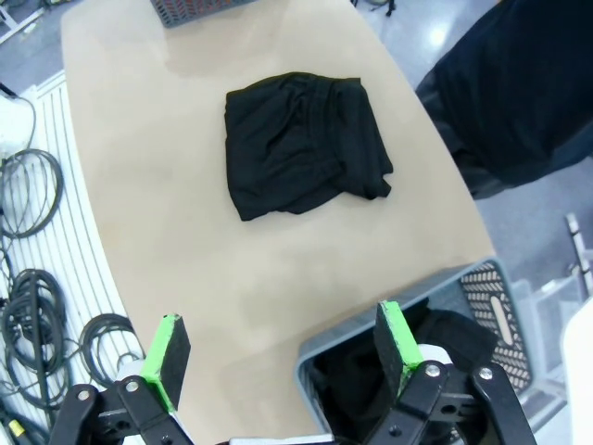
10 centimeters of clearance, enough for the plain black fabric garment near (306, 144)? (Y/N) N
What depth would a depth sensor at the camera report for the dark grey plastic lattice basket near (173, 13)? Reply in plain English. The camera sees the dark grey plastic lattice basket near (173, 13) at a depth of 51.1 centimeters.
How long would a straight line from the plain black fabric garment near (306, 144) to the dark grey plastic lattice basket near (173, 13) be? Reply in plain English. The actual distance between the plain black fabric garment near (306, 144) and the dark grey plastic lattice basket near (173, 13) is close to 37.2 centimeters.
